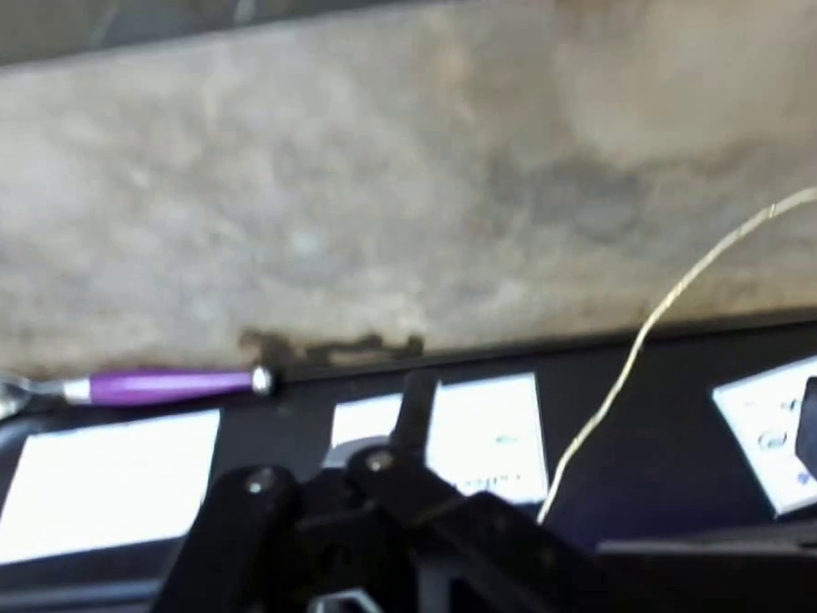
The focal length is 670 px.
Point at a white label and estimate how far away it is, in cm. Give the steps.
Pixel: (108, 489)
Opposite edges: (4, 501), (209, 472)
Apparent size = √((209 − 4)² + (501 − 472)²) = 207 px
Physical size ≈ 9.6 cm
Distance from the camera = focal length × physical size ÷ apparent size = 670 × 9.6 ÷ 207 = 31.1 cm
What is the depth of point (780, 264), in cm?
27.6
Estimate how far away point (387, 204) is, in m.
0.243
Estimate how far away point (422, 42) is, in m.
0.195
